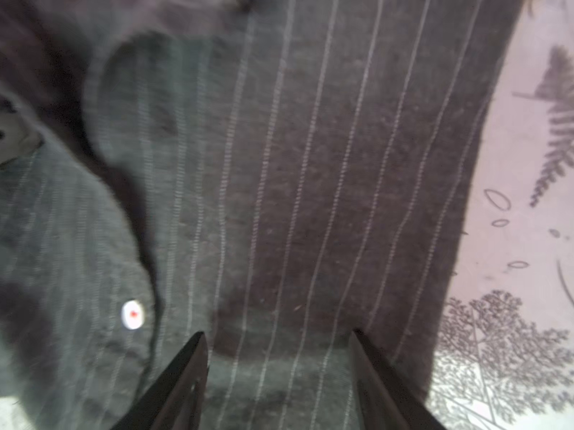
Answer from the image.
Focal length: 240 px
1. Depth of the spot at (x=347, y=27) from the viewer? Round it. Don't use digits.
eight centimetres
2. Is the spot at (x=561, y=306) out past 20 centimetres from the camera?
no
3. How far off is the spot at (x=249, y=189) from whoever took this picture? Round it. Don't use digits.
ten centimetres
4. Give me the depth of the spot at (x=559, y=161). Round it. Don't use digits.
eight centimetres
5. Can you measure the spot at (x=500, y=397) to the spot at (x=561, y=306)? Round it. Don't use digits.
four centimetres
